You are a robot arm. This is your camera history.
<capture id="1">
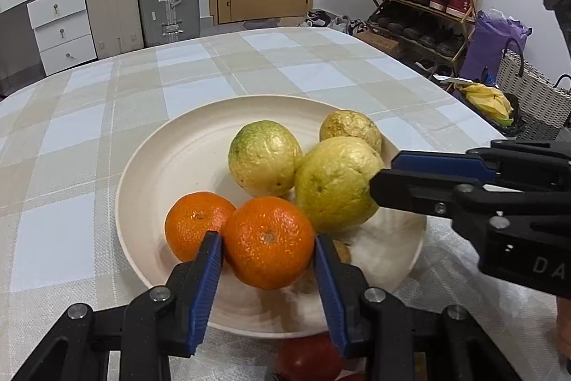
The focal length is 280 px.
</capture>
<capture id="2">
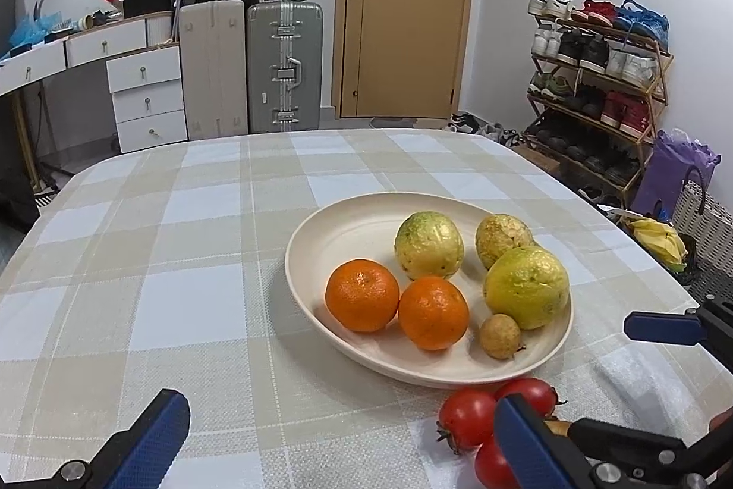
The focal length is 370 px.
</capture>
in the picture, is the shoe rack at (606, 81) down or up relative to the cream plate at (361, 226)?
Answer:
up
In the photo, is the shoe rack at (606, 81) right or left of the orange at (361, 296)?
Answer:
right
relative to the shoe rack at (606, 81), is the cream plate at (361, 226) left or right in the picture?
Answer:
left
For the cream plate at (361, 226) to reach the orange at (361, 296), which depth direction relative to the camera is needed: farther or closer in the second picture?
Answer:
closer
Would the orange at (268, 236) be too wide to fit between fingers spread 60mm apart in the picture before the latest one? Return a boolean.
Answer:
False
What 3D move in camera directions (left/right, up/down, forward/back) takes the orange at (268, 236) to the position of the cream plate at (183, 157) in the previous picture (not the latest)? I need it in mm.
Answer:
75 to the left; 37 up; 130 forward
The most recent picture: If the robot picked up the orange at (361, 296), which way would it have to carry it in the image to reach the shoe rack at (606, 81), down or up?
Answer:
up
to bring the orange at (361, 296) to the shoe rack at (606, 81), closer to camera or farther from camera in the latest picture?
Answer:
farther
